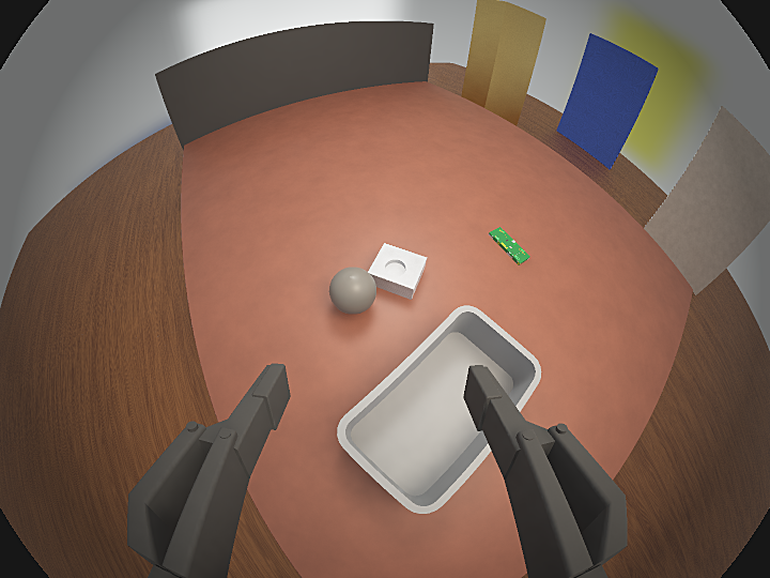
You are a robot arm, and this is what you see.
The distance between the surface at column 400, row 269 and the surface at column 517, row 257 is 22.4 cm.
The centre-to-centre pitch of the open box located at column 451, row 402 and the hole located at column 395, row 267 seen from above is 21.2 cm.
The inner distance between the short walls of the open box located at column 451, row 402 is 20.9 cm.
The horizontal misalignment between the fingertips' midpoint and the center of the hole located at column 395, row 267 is 21.9 cm.
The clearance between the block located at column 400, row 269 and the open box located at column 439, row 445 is 7.0 cm.
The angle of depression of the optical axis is 58°.
